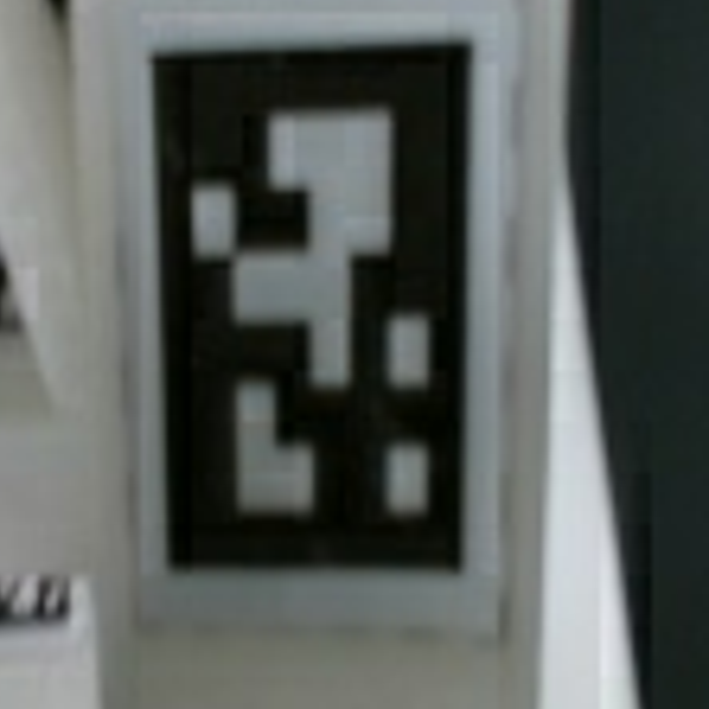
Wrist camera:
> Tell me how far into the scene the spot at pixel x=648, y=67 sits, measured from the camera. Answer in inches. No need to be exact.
9 inches
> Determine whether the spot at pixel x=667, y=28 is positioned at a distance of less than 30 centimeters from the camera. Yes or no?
yes
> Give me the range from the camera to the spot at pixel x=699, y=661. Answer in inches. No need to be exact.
10 inches
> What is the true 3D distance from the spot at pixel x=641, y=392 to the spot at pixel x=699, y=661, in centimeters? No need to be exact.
4 centimeters
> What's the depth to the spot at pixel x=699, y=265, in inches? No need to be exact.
9 inches
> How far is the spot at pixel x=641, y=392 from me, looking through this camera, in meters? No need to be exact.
0.24 meters
